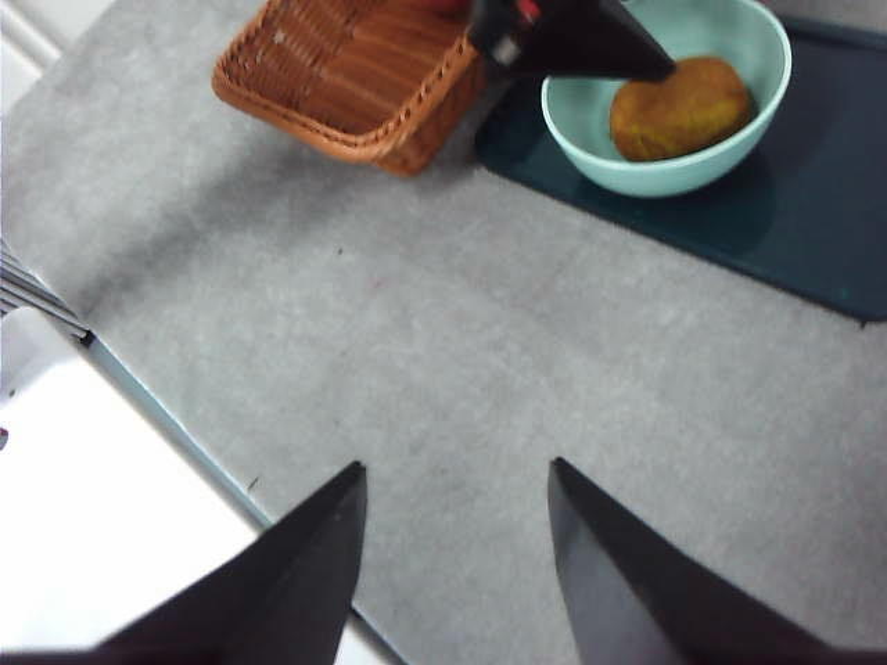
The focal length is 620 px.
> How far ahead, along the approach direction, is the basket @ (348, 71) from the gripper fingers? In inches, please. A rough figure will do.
16
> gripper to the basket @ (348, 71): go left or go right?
left
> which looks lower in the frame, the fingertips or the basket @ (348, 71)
the fingertips
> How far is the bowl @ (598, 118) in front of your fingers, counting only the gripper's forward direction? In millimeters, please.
282
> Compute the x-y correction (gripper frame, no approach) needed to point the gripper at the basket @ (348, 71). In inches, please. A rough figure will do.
left 3; up 3
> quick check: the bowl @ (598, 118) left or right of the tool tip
right
